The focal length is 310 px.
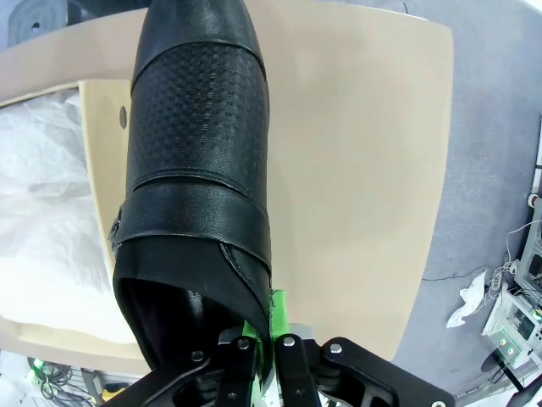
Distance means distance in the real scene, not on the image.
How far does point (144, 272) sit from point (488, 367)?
312.8 cm

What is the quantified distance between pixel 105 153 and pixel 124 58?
5.05 inches

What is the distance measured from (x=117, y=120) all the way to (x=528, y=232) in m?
2.160

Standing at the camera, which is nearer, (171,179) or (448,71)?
(171,179)

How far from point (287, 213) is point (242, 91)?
0.900 ft

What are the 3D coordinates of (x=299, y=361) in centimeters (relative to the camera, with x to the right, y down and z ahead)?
(0.9, 4.8, 9.2)

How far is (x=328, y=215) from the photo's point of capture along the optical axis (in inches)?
15.70

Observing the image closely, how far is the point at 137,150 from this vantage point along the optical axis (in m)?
0.119

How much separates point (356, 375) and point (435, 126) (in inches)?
14.81

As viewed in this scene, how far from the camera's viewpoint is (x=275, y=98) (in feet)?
1.106

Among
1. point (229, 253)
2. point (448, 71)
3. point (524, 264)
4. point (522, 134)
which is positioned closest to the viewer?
point (229, 253)

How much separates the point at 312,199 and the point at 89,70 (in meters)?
0.323

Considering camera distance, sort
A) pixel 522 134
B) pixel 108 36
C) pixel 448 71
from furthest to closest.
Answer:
pixel 522 134 → pixel 448 71 → pixel 108 36

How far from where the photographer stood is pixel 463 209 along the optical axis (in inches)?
56.13

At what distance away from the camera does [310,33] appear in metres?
0.311

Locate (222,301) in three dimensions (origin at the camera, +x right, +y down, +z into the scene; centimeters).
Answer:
(-1.6, 3.0, 9.9)

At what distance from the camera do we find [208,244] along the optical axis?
0.102 meters

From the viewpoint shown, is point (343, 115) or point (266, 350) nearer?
point (266, 350)

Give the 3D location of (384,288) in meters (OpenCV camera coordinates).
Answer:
(0.181, 0.122, 0.458)

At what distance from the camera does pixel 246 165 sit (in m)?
0.121

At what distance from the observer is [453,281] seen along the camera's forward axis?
1.600m

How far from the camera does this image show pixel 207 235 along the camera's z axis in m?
0.102

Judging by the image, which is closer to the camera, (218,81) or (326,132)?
(218,81)
